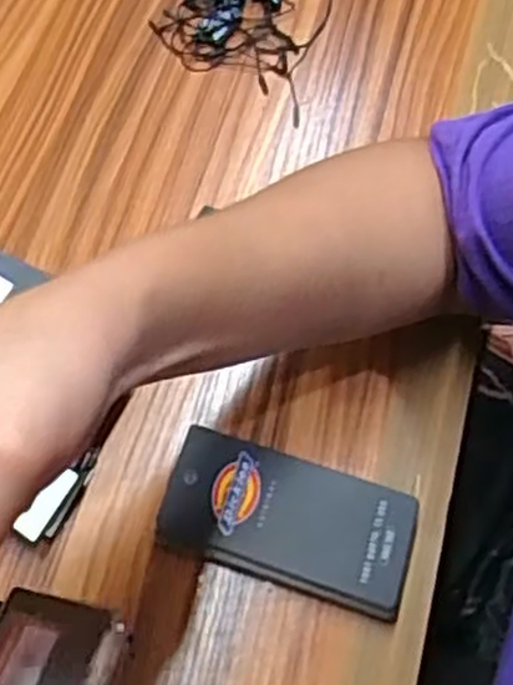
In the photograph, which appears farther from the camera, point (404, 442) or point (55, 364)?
point (404, 442)

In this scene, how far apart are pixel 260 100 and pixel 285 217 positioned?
0.213 metres

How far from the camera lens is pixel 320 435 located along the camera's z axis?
1.400 ft

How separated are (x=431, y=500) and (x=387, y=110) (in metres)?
0.226

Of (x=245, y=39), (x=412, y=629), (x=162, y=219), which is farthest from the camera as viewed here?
(x=245, y=39)

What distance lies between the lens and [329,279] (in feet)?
1.067

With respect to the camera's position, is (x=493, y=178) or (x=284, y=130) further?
(x=284, y=130)

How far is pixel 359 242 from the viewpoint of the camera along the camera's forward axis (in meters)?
0.337

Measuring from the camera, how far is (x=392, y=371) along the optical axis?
1.437ft

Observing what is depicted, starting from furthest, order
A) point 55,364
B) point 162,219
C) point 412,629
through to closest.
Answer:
point 162,219 → point 412,629 → point 55,364

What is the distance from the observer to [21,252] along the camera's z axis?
460 millimetres

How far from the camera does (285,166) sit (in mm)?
486

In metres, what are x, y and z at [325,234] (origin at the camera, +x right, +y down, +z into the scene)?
(0.026, -0.041, 0.325)

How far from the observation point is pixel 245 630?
38.8 centimetres

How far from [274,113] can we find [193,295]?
26.6 cm

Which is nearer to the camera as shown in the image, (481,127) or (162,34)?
(481,127)

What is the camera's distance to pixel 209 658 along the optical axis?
15.10 inches

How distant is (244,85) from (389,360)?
7.54 inches

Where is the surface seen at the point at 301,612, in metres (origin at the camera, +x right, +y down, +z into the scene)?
(0.019, 0.116, 0.391)

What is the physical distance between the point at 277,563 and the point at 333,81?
0.284 meters

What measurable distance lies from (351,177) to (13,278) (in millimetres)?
173

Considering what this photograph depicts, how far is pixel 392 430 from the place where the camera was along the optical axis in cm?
42.9

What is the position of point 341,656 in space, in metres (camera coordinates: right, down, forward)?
(0.035, 0.132, 0.385)
